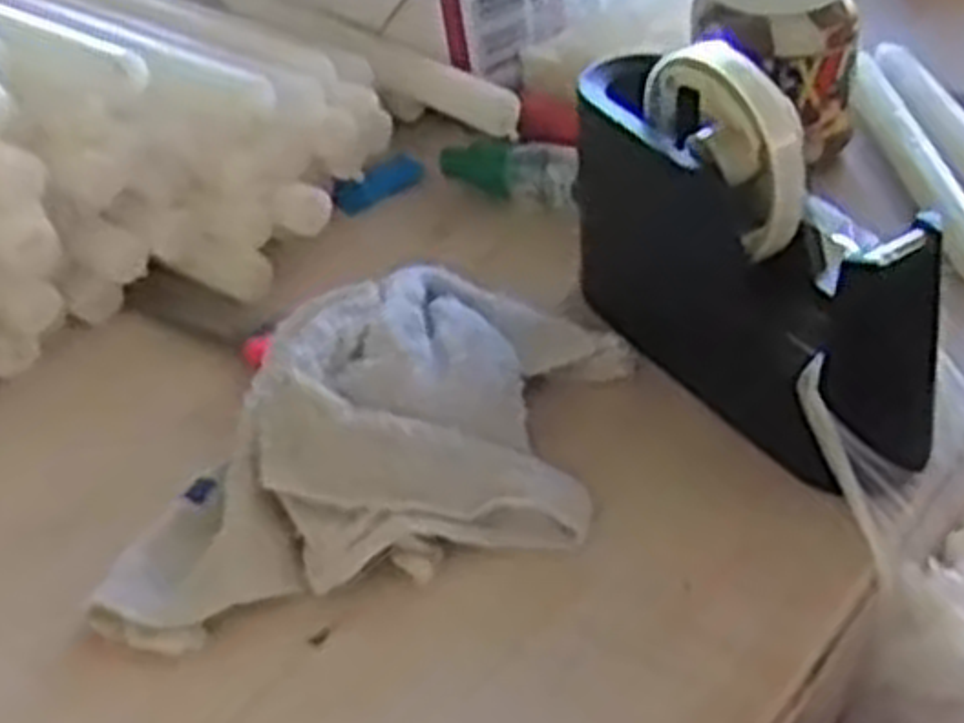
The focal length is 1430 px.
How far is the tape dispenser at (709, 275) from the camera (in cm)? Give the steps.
Edge pixels: (594, 67), (920, 469)
Physical size ≈ 19.9 cm
Size in pixels = √((920 − 594)² + (469 − 67)²) = 518 px
Distance from the camera = focal length × physical size ÷ size in pixels = 1430 × 19.9 ÷ 518 = 54.9 cm
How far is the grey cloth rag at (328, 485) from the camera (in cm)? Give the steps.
Edge pixels: (91, 622), (631, 358)
Physical size ≈ 22.4 cm
Size in pixels = √((631 − 91)² + (622 − 358)²) = 601 px
Distance from the camera = focal length × physical size ÷ size in pixels = 1430 × 22.4 ÷ 601 = 53.3 cm
